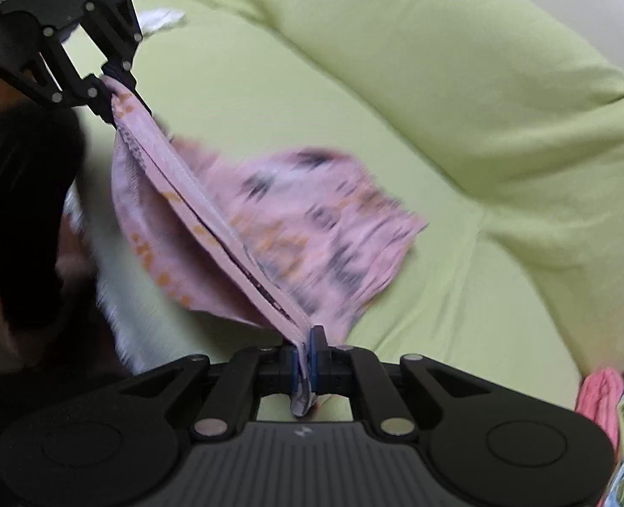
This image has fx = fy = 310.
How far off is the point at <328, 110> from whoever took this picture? The depth is 57.5 centimeters.
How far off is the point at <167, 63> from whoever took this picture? The depth is 47.3 centimeters.
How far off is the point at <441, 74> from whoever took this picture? The depth is 49.9 centimeters.
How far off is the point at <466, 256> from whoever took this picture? The depth is 48.7 centimeters.
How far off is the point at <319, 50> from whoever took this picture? The depth is 62.9 centimeters.
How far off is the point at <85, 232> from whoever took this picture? The depth is 25.9 centimeters.
